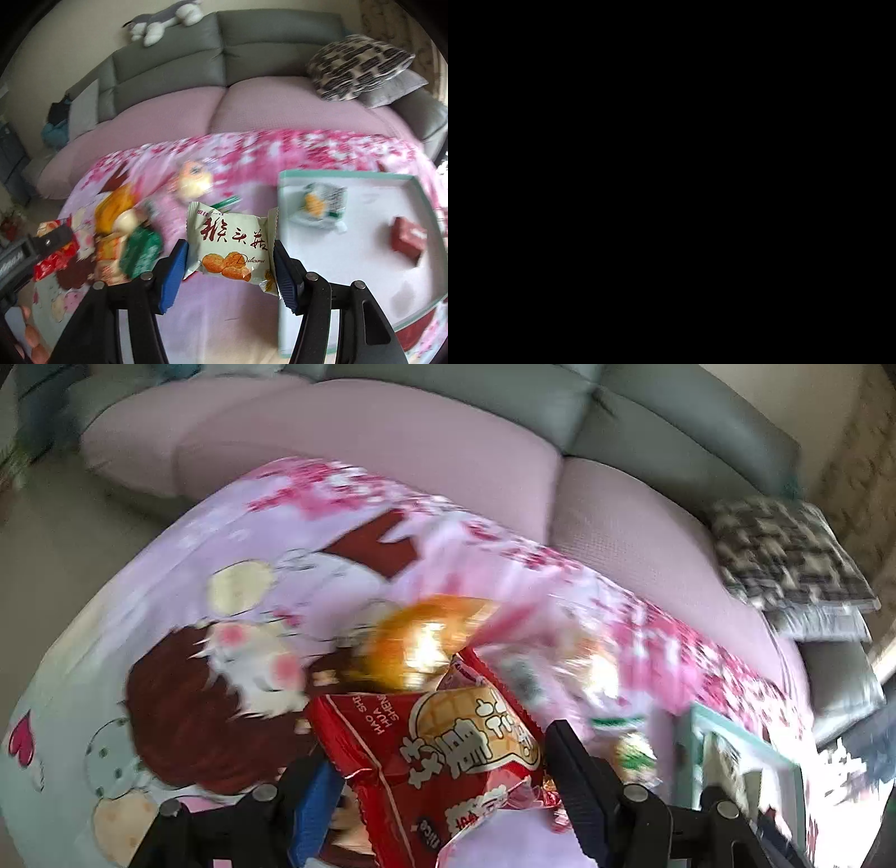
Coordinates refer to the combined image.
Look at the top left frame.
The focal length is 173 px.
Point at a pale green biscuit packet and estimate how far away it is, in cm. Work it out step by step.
Position in the image: (231, 248)
Opposite edges: (187, 239), (269, 254)
Size in the image = √((269 - 187)² + (254 - 239)²) = 83 px
True size ≈ 5.5 cm
Distance = focal length × true size / size in the image = 173 × 5.5 / 83 = 11.5 cm
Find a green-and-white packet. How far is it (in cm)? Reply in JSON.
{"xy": [322, 210], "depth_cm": 18.4}
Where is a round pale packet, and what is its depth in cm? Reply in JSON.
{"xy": [193, 182], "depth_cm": 24.0}
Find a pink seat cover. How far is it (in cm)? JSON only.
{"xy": [196, 112], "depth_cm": 55.4}
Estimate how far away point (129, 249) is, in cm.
20.5
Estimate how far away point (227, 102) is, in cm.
54.1
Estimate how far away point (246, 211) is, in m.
0.24
